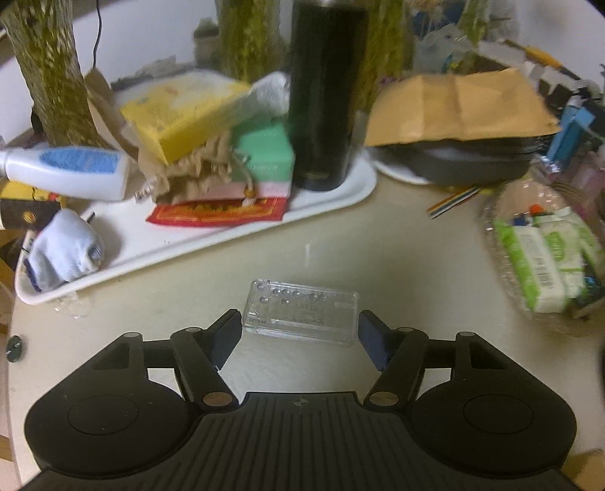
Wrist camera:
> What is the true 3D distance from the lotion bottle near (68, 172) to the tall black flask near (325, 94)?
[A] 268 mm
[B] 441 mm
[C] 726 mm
A
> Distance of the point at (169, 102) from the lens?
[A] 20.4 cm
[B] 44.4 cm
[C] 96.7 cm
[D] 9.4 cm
A
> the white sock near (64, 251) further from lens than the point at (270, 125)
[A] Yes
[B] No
B
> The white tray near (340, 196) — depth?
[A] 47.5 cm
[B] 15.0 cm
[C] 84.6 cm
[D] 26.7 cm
D
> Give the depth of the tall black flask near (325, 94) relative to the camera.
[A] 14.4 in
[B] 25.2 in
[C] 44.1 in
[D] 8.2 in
D
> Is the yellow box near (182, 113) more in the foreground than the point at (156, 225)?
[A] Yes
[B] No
A
